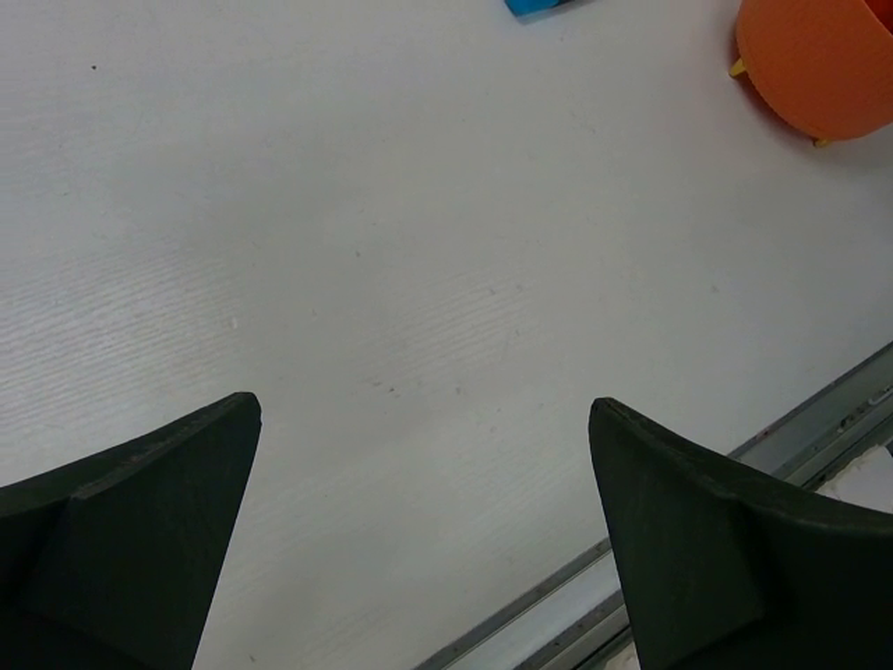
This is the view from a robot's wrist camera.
**Question:** Estimate the distance from the camera to the orange-red pot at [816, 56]. Answer in inches. Digits only.
**Answer:** 13.7

**Question:** If you want to line up with the orange-red pot, is it a left or a right move?
**Answer:** right

